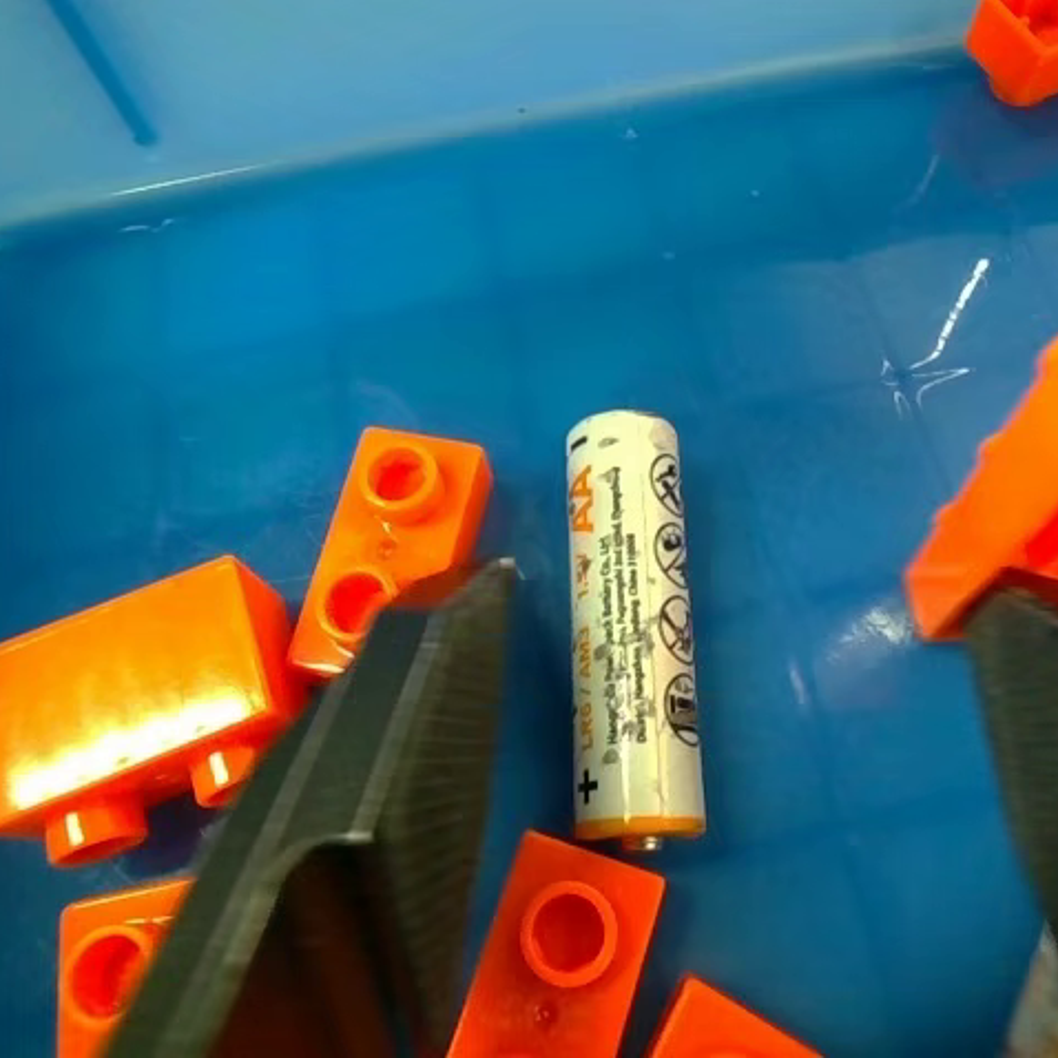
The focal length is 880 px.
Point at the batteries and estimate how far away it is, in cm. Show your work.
Pixel: (629, 625)
Edges: (631, 410), (639, 839)
Size in pixels = √((639 - 631)² + (839 - 410)²) = 429 px
Actual size ≈ 5.3 cm
Distance from the camera = focal length · actual size / size in pixels = 880 · 5.3 / 429 = 10.9 cm
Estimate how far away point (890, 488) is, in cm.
12.2
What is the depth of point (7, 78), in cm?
12.2
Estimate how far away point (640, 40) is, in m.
0.141
